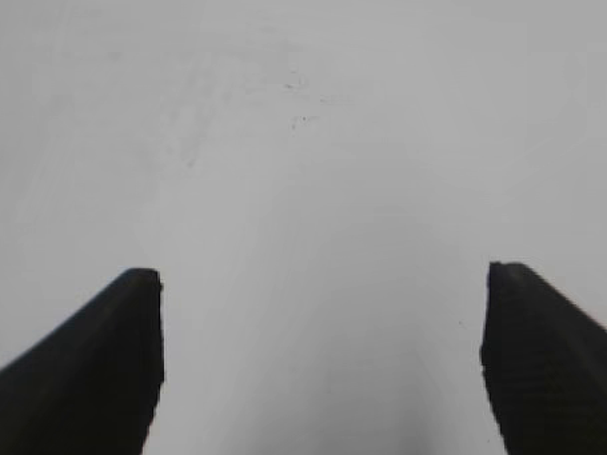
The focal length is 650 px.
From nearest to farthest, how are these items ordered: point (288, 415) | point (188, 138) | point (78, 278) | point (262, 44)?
point (288, 415)
point (78, 278)
point (188, 138)
point (262, 44)

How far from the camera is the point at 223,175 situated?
1.433 ft

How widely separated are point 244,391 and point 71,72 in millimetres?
270

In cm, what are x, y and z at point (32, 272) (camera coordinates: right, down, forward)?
(-15.7, 2.6, 39.4)

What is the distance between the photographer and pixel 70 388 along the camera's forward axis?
84 millimetres

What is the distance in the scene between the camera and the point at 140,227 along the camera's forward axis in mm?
413

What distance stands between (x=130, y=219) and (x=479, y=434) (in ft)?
0.787

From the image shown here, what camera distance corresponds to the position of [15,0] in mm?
518

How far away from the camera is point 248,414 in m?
0.356

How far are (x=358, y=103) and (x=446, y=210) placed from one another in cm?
10.7

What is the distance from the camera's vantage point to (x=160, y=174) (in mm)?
435

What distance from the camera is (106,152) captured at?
1.452ft

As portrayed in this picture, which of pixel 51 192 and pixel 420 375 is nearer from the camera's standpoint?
pixel 420 375

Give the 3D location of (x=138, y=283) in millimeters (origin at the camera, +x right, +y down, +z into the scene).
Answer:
(-27, 9, 110)

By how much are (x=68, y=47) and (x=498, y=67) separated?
329 millimetres

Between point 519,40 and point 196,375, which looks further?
point 519,40

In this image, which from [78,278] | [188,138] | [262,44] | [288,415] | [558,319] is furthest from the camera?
[262,44]

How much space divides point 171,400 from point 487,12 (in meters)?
0.397

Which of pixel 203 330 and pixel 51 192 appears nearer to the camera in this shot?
pixel 203 330

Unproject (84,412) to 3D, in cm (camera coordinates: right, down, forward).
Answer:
(-2.8, 2.4, 8.9)

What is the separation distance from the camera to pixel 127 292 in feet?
0.349

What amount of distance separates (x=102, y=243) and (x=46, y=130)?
0.102 m

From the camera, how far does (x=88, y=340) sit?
3.66 inches
